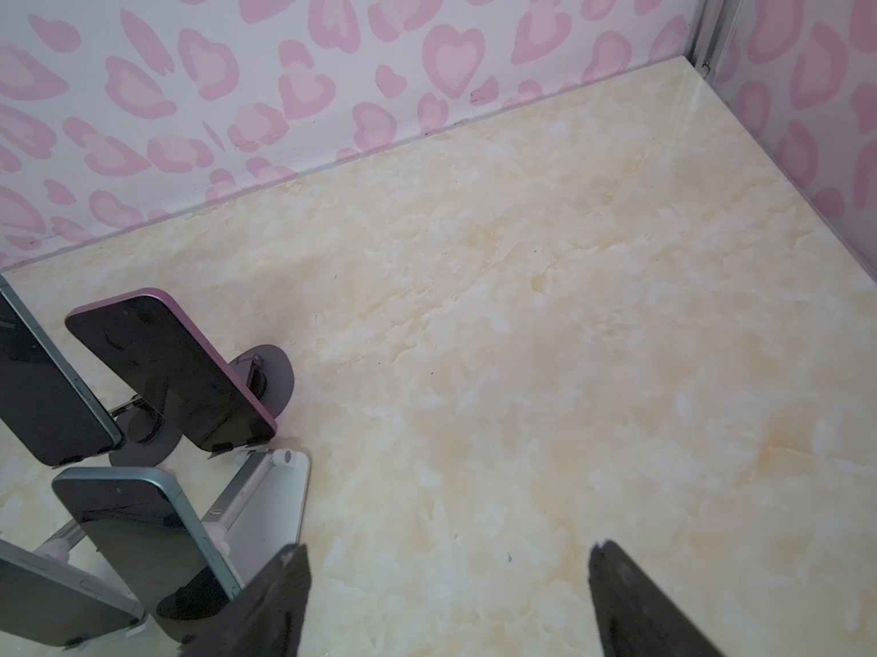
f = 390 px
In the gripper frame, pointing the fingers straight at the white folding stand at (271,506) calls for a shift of 13.8cm left and 16.1cm down.
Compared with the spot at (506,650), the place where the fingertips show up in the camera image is higher.
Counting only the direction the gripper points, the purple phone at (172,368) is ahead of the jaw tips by 17.6cm.
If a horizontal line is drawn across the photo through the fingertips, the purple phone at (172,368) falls above it.
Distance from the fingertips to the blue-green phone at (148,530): 19.8cm.
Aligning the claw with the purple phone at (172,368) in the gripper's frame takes 18.9cm left and 4.8cm down.
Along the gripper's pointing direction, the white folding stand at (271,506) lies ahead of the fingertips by 16.3cm.
